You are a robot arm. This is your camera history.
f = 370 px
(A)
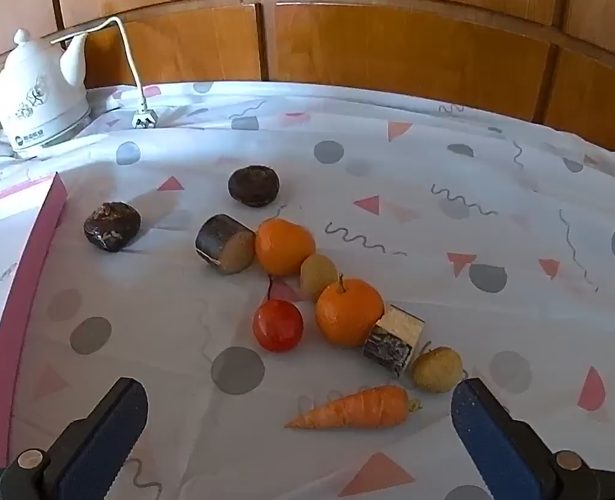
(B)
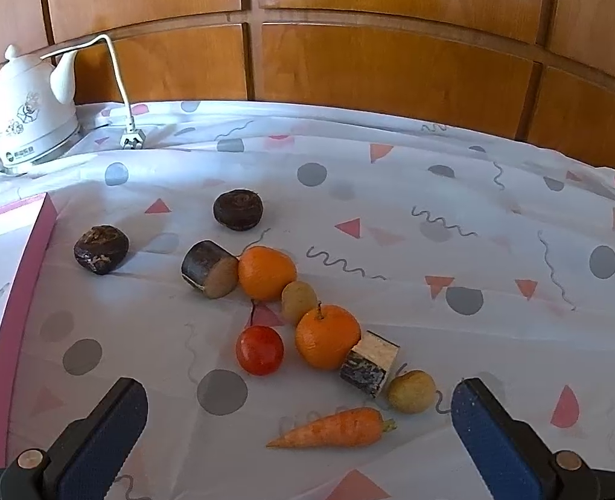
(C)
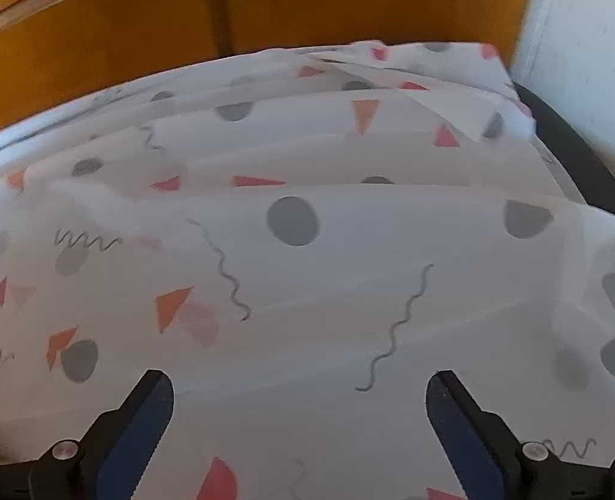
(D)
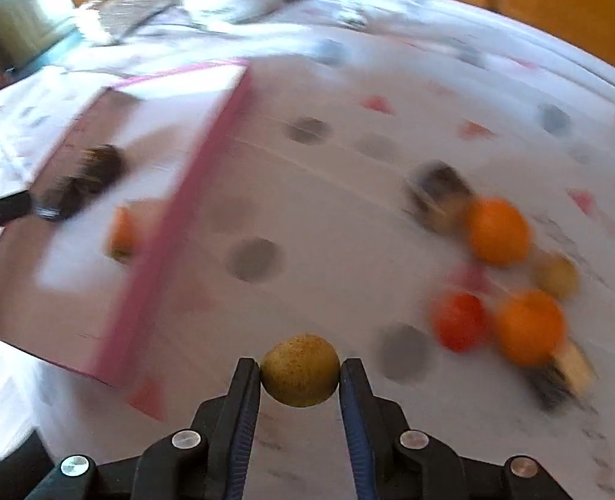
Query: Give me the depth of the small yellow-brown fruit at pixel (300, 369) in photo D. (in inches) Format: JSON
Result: {"value_in": 4.4}
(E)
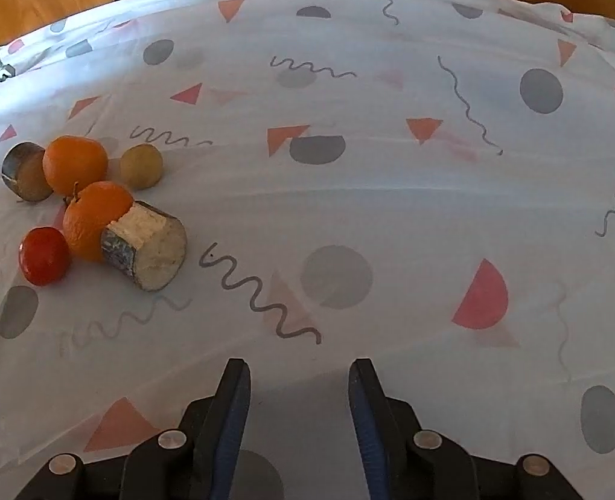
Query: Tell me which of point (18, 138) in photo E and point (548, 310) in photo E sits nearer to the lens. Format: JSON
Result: {"value": "point (548, 310) in photo E"}
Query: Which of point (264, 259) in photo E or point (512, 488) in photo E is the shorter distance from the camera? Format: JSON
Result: {"value": "point (512, 488) in photo E"}
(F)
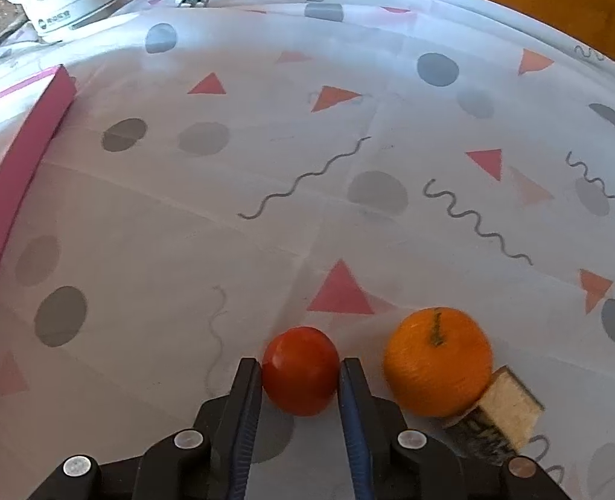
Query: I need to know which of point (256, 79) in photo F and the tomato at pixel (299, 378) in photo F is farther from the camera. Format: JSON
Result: {"value": "point (256, 79) in photo F"}
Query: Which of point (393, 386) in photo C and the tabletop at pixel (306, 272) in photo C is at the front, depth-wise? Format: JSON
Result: {"value": "point (393, 386) in photo C"}
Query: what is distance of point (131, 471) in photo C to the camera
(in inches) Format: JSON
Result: {"value_in": 2.8}
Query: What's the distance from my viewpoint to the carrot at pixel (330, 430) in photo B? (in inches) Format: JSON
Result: {"value_in": 6.9}
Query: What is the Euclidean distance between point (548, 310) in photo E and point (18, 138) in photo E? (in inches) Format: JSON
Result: {"value_in": 15.5}
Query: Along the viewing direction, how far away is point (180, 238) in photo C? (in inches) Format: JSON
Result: {"value_in": 9.4}
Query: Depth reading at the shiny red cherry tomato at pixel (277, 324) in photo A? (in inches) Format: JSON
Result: {"value_in": 7.9}
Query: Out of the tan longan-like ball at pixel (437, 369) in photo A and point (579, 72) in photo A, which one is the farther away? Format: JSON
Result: {"value": "point (579, 72) in photo A"}
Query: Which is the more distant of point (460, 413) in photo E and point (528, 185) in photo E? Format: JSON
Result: {"value": "point (528, 185) in photo E"}
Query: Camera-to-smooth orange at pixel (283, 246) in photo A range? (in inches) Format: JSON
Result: {"value_in": 9.3}
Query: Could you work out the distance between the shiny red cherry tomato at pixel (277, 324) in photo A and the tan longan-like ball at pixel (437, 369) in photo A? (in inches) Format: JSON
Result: {"value_in": 3.5}
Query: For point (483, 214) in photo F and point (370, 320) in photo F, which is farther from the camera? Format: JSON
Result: {"value": "point (483, 214) in photo F"}
